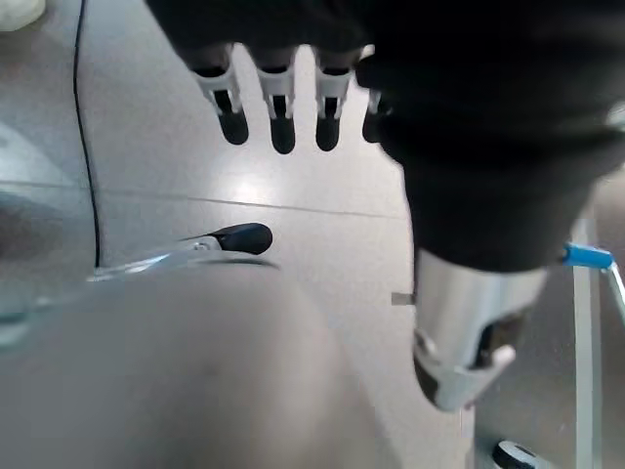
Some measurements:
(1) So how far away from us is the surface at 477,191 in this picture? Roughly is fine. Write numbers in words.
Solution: sixty-five millimetres
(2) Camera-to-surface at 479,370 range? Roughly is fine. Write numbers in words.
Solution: one hundred millimetres
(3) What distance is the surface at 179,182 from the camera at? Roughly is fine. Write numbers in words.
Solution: six hundred fifteen millimetres
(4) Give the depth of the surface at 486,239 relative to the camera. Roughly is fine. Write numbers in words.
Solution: seventy-four millimetres
